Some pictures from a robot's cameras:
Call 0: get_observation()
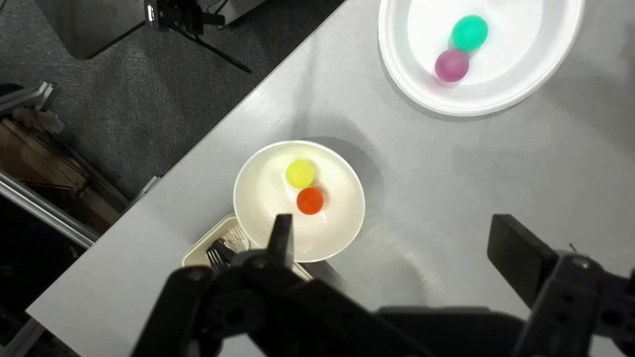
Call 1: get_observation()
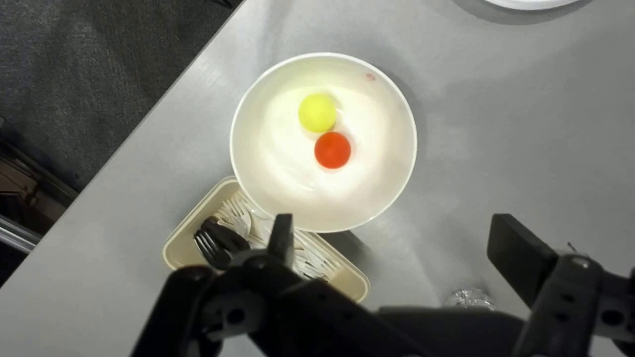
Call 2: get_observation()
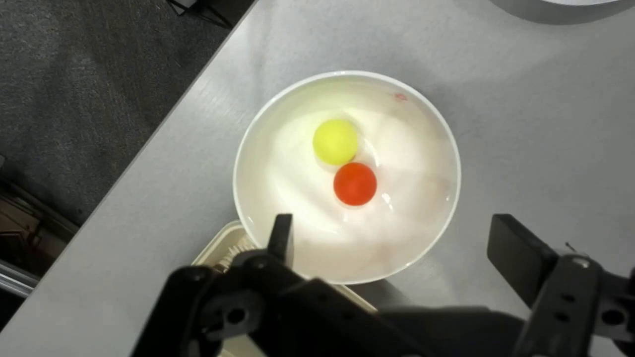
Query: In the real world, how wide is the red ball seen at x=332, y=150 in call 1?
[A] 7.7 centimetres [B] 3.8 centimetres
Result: B
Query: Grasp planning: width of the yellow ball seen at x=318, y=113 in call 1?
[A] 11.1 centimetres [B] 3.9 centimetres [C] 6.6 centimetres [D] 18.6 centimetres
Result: B
